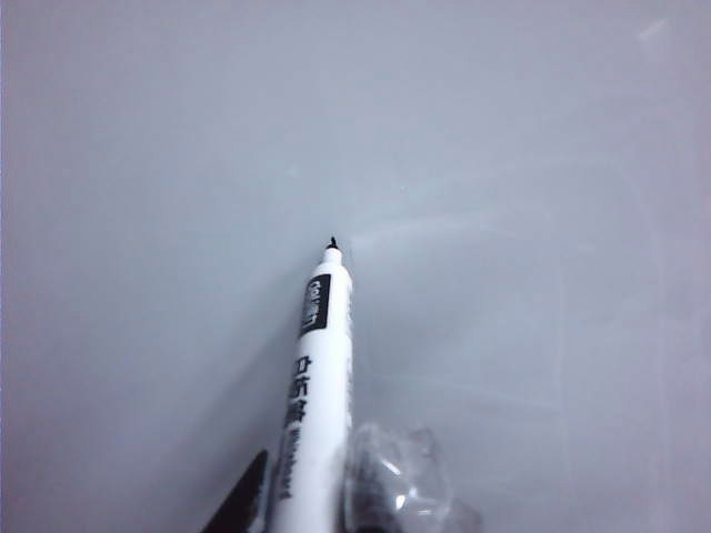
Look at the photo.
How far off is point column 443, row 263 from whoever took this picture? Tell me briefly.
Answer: About 162 mm from the camera.
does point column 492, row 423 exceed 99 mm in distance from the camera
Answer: Yes.
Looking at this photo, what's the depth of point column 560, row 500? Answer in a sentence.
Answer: It's roughly 170 mm from the lens.
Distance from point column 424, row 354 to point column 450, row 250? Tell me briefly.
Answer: Estimated: 37 mm.
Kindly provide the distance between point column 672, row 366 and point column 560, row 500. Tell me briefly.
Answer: Best guess: 58 mm.
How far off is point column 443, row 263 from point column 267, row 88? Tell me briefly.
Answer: Around 80 mm, point to point.
